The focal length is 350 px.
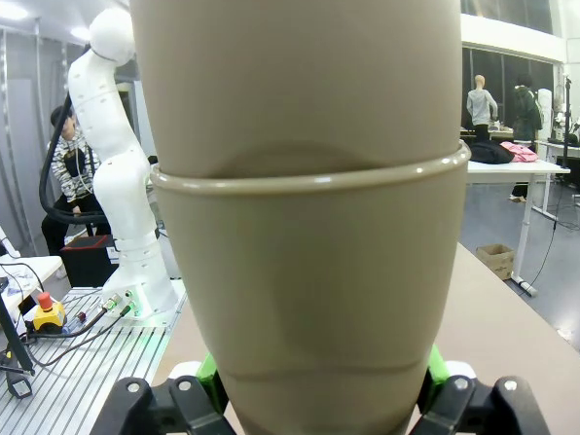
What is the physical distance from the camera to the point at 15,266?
866 millimetres

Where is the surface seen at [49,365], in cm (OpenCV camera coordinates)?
(-55.3, 32.9, 61.3)

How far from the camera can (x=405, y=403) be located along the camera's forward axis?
9.0 cm

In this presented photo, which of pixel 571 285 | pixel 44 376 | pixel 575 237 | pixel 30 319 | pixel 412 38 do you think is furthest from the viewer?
pixel 575 237

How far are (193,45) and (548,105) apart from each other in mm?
5235

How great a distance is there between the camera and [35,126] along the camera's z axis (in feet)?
10.677

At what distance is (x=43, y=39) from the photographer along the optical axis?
3151 mm

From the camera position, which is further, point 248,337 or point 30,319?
point 30,319

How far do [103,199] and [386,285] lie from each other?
0.771m

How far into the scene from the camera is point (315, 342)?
0.073 metres

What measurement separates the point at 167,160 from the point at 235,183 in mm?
17

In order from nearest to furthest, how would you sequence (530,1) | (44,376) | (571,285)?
(44,376)
(571,285)
(530,1)

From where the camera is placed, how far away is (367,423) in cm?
8.7

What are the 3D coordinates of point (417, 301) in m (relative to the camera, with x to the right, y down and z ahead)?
(0.029, 0.019, 0.074)

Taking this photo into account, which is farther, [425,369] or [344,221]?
[425,369]

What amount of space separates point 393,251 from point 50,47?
16.331ft

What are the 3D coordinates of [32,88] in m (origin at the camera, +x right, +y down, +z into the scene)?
(-3.005, -1.540, 3.109)

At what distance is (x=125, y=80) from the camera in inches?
200.72

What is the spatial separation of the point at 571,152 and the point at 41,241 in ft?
20.446

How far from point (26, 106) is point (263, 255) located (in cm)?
442.0

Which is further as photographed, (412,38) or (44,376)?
(44,376)

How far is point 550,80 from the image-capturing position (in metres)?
4.586

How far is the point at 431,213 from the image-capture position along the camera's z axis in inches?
2.58
